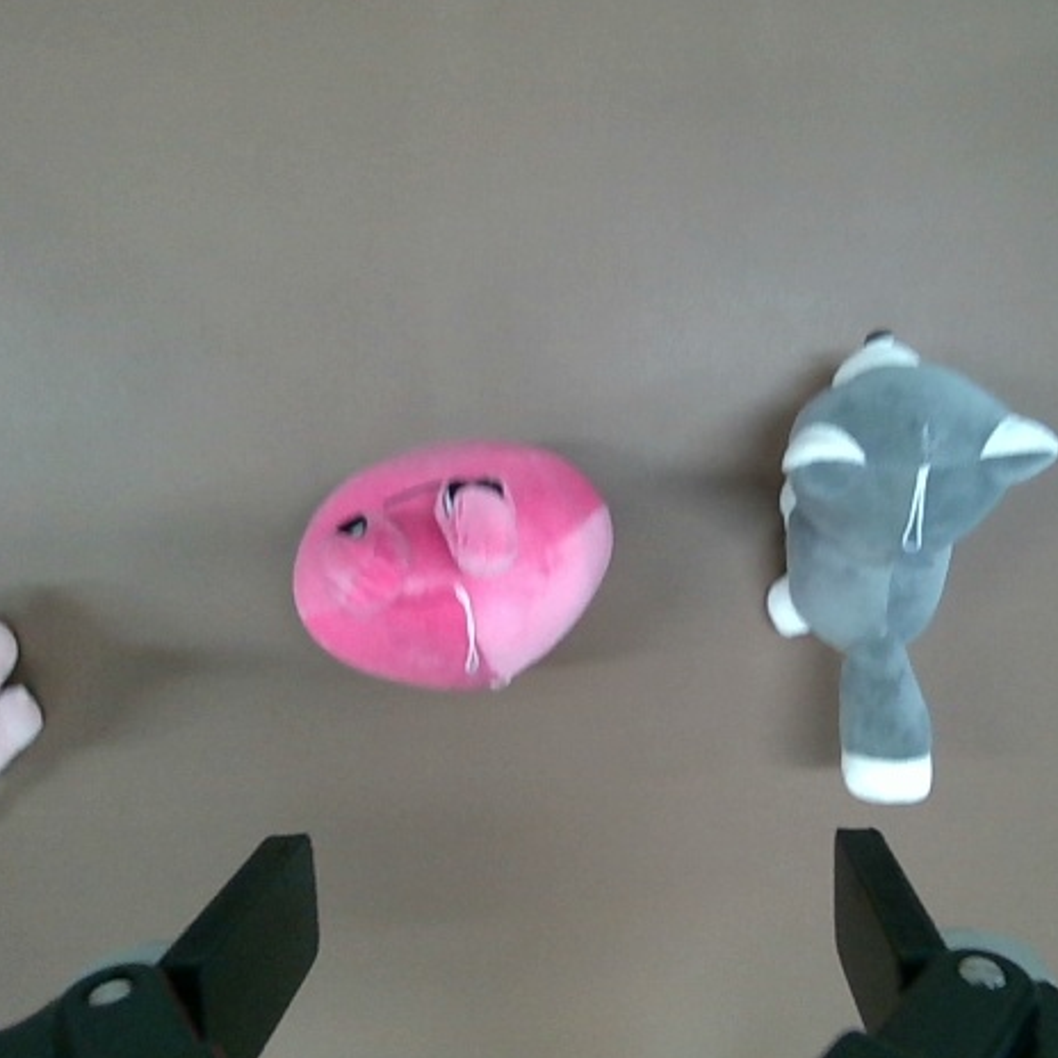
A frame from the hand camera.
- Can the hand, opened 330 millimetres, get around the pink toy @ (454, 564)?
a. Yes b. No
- a
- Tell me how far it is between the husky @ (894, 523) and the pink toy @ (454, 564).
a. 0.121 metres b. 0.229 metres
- b
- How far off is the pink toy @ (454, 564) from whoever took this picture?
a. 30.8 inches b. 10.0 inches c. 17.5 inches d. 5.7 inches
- c
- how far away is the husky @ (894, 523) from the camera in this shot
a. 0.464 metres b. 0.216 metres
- a
